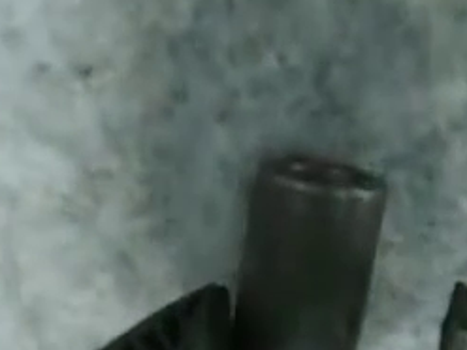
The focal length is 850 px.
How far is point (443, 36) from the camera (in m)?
0.12
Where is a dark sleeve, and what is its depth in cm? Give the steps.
Location: (313, 268)
Opposite edges: (238, 282), (364, 305)
Apparent size = √((364 - 238)² + (305 - 282)²) = 128 px
Real size ≈ 1.7 cm
Distance = focal length × real size / apparent size = 850 × 1.7 / 128 = 11.3 cm
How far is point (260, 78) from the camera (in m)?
0.12
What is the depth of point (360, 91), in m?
0.12
